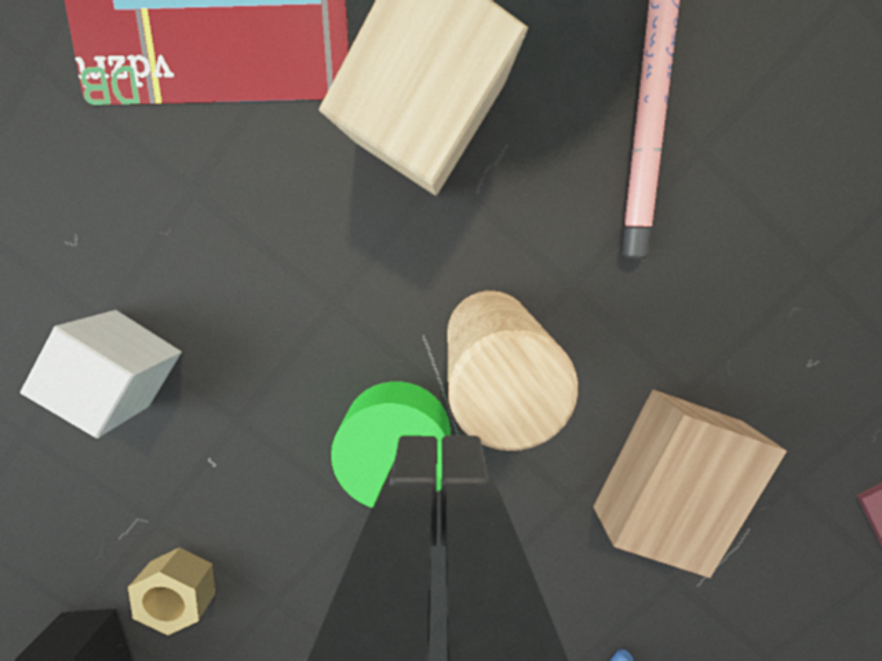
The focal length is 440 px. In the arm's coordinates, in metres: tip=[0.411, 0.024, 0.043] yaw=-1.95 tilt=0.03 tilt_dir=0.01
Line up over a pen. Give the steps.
Pen: pixel (649, 126)
Spot straight below the gripper: (442, 365)
Gap right in the picture ≈ 0.062 m
Gap up in the picture ≈ 0.081 m
Picture right, in the arm's axes = (cos(yaw), sin(yaw)) = (cos(-1.95), sin(-1.95)) = (-0.370, -0.929)
Picture up, in the arm's axes = (-sin(yaw), cos(yaw)) = (0.929, -0.370)
Move = gap right × picture right + gap up × picture up = 0.062 × (-0.370, -0.929) + 0.081 × (0.929, -0.370) = (0.052, -0.088) m
New position = tip + move = (0.411, 0.024) + (0.052, -0.088) = (0.463, -0.064) m
Length of the move = √(0.052² + (-0.088)²) = 0.102 m
Lined up to begin with (within 0.02 m)? 0.102 ≥ 0.02, so no
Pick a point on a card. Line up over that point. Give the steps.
Card: pixel (207, 50)
Spot straight below the gripper: (442, 365)
Gap right in the picture ≈ -0.074 m
Gap up in the picture ≈ 0.103 m
Picture right, in the arm's axes = (cos(yaw), sin(yaw)) = (cos(-1.95), sin(-1.95)) = (-0.370, -0.929)
Picture up, in the arm's axes = (-sin(yaw), cos(yaw)) = (0.929, -0.370)
Move = gap right × picture right + gap up × picture up = -0.074 × (-0.370, -0.929) + 0.103 × (0.929, -0.370) = (0.123, 0.031) m
New position = tip + move = (0.411, 0.024) + (0.123, 0.031) = (0.534, 0.055) m
Length of the move = √(0.123² + 0.031²) = 0.127 m
Lined up to begin with (within 0.02 m)? 0.127 ≥ 0.02, so no
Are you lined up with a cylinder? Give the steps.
Cylinder: pixel (506, 373)
Spot straight below the gripper: (442, 365)
Gap right in the picture ≈ 0.015 m
Gap up in the picture ≈ 0.018 m
Picture right, in the arm's axes = (cos(yaw), sin(yaw)) = (cos(-1.95), sin(-1.95)) = (-0.370, -0.929)
Picture up, in the arm's axes = (-sin(yaw), cos(yaw)) = (0.929, -0.370)
Move = gap right × picture right + gap up × picture up = 0.015 × (-0.370, -0.929) + 0.018 × (0.929, -0.370) = (0.011, -0.021) m
New position = tip + move = (0.411, 0.024) + (0.011, -0.021) = (0.422, 0.003) m
Length of the move = √(0.011² + (-0.021)²) = 0.024 m
Lined up (within 0.02 m)? 0.024 ≥ 0.02, so no
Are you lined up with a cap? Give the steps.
Cap: pixel (379, 434)
Spot straight below the gripper: (442, 365)
Gap right in the picture ≈ -0.021 m
Gap up in the picture ≈ -0.018 m
Picture right, in the arm's axes = (cos(yaw), sin(yaw)) = (cos(-1.95), sin(-1.95)) = (-0.370, -0.929)
Picture up, in the arm's axes = (-sin(yaw), cos(yaw)) = (0.929, -0.370)
Move = gap right × picture right + gap up × picture up = -0.021 × (-0.370, -0.929) + (-0.018) × (0.929, -0.370) = (-0.009, 0.026) m
New position = tip + move = (0.411, 0.024) + (-0.009, 0.026) = (0.402, 0.050) m
Length of the move = √((-0.009)² + 0.026²) = 0.028 m
Lined up (within 0.02 m)? 0.028 ≥ 0.02, so no
